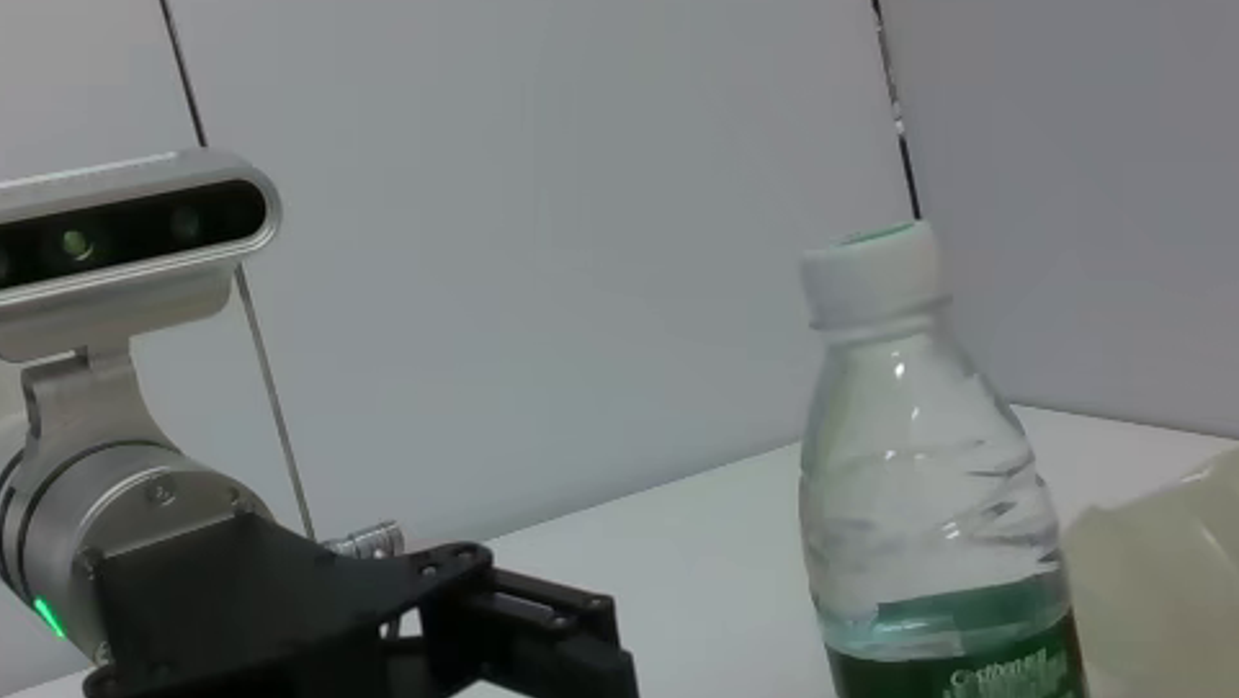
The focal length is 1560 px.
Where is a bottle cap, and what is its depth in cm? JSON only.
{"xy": [874, 276], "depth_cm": 36.1}
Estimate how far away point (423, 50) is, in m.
0.85
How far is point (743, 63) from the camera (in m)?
0.90
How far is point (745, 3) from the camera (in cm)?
89.9
